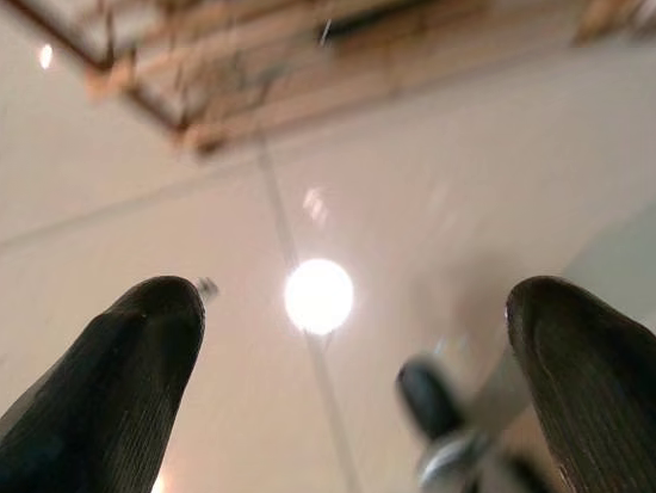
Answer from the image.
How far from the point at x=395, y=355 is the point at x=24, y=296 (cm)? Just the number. 63.0
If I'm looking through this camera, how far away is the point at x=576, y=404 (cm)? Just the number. 7.7
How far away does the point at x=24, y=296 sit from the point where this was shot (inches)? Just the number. 31.9
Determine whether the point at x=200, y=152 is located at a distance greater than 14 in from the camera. Yes
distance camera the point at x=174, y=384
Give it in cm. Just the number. 8.6
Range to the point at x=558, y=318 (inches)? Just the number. 3.4
